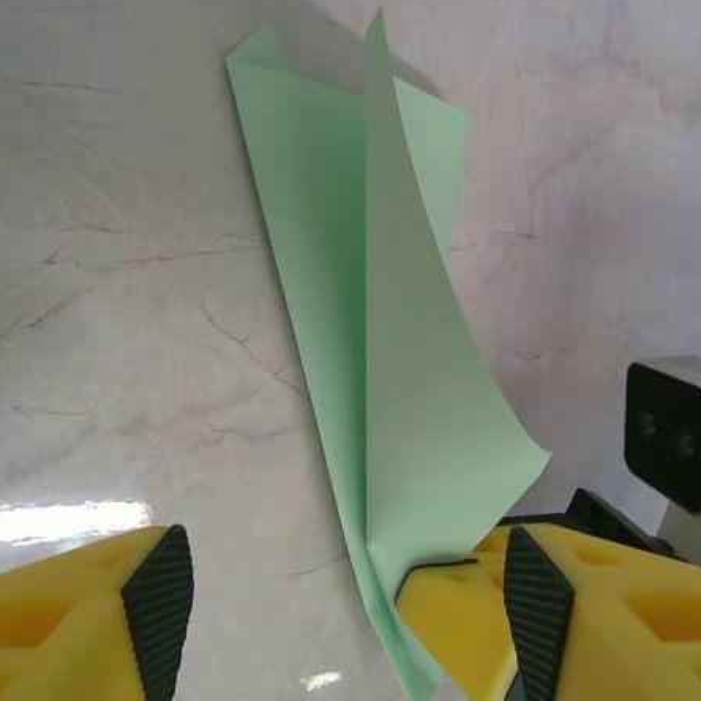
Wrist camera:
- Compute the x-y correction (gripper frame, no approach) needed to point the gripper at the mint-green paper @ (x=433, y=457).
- 2.4cm right and 3.2cm down
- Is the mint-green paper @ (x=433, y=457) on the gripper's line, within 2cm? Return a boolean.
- False
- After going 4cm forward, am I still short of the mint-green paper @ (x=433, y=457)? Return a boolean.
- True
